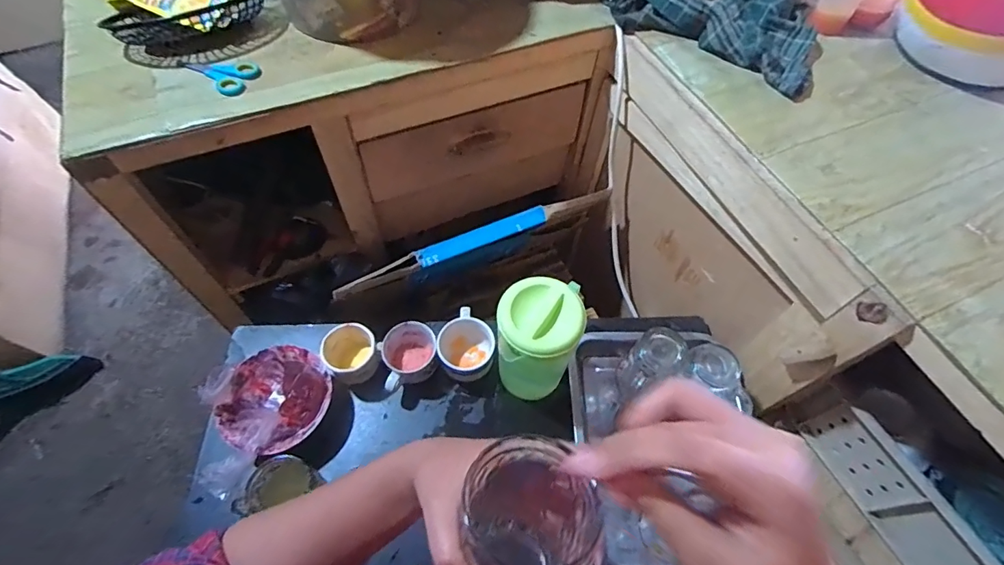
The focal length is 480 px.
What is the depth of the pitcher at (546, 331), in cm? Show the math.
Edges: (540, 276), (540, 400)
Physical size ≈ 17.2 cm
Size in the image = 400 − 276 = 124 px
Distance = focal length × physical size / size in the image = 480 × 17.2 / 124 = 66.6 cm
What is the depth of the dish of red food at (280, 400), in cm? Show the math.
Edges: (217, 397), (331, 397)
Physical size ≈ 16.5 cm
Size in the image = 331 − 217 = 114 px
Distance = focal length × physical size / size in the image = 480 × 16.5 / 114 = 69.5 cm
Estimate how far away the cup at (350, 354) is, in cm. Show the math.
Edges: (349, 322), (350, 385)
Physical size ≈ 9.5 cm
Size in the image = √((350 − 349)² + (385 − 322)²) = 63 px
Distance = focal length × physical size / size in the image = 480 × 9.5 / 63 = 72.4 cm
